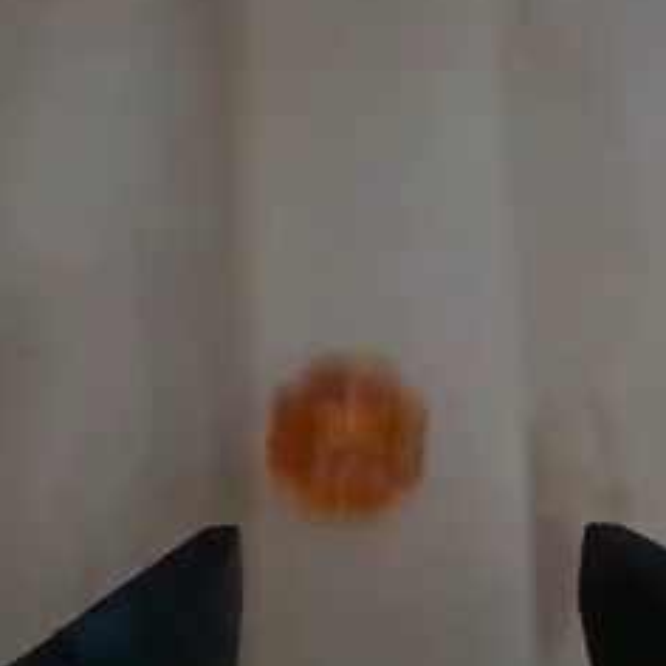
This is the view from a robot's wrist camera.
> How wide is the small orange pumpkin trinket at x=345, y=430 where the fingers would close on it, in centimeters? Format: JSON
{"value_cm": 2}
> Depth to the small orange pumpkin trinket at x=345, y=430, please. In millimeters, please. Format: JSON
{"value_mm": 135}
